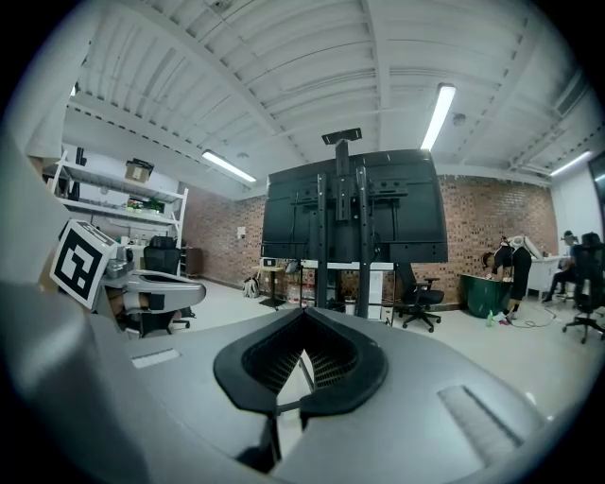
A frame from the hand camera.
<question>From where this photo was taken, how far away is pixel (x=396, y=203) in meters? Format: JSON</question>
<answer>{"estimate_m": 0.67}</answer>
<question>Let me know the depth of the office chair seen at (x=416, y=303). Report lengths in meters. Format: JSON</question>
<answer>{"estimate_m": 1.46}</answer>
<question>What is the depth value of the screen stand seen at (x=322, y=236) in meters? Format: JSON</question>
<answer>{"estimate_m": 0.70}</answer>
